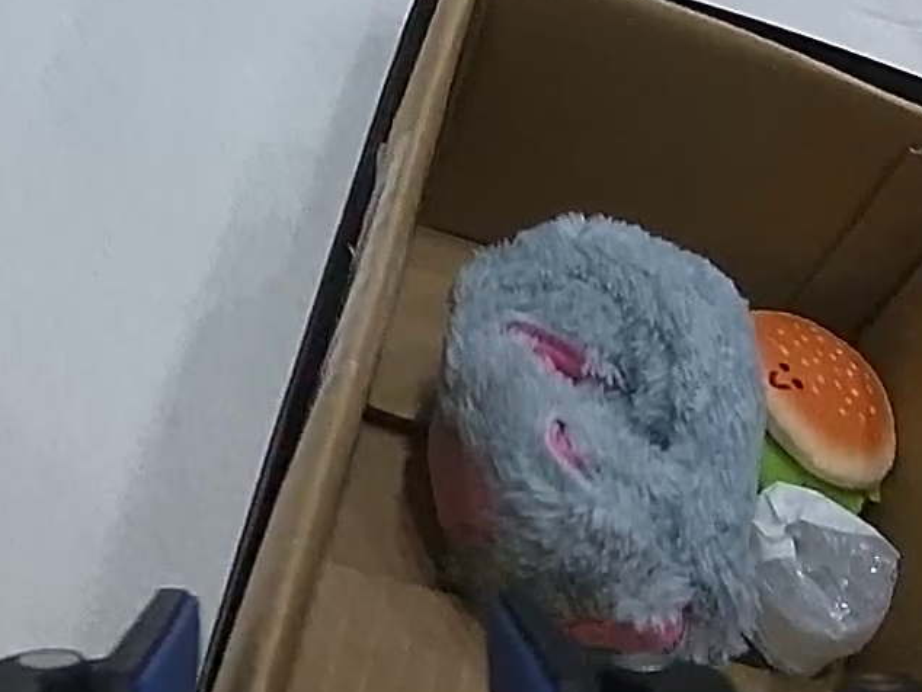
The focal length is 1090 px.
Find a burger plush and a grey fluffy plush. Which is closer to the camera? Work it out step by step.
Burger plush: pixel (823, 400), depth ≈ 24.0 cm
Grey fluffy plush: pixel (637, 538), depth ≈ 19.2 cm
Depths: 19.2 < 24.0
Answer: grey fluffy plush
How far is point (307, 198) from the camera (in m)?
0.319
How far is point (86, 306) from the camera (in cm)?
28.5
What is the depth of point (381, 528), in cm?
24.6
